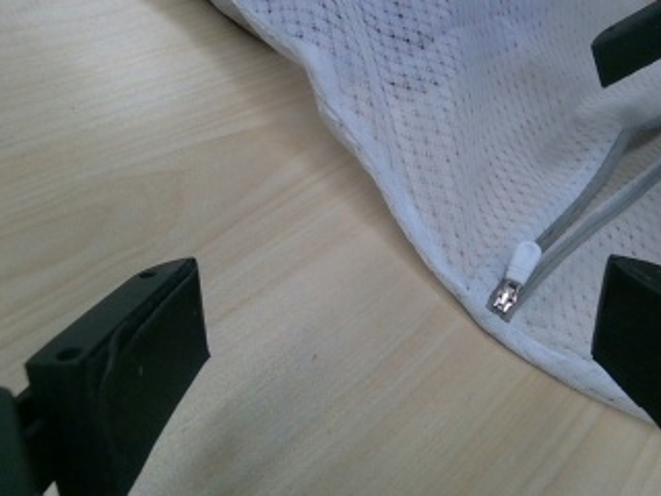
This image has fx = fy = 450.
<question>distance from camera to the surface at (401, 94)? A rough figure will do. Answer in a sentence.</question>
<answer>The camera is separated from the surface at (401, 94) by 21 cm.</answer>
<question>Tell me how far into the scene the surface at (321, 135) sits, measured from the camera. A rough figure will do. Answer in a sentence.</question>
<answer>The surface at (321, 135) has a depth from the camera of 21 cm.</answer>
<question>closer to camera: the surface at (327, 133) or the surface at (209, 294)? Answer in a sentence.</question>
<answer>Comparing the surface at (327, 133) with the surface at (209, 294), the nearer to the camera is the surface at (209, 294).</answer>
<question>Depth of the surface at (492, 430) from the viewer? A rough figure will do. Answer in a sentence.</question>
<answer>The surface at (492, 430) appears at a camera distance of 15 cm.</answer>
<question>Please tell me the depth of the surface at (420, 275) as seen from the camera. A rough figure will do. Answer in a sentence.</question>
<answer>From where the picture was taken, the surface at (420, 275) is about 18 cm away.</answer>
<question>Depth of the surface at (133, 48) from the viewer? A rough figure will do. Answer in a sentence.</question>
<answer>From the lens, the surface at (133, 48) is about 21 cm away.</answer>
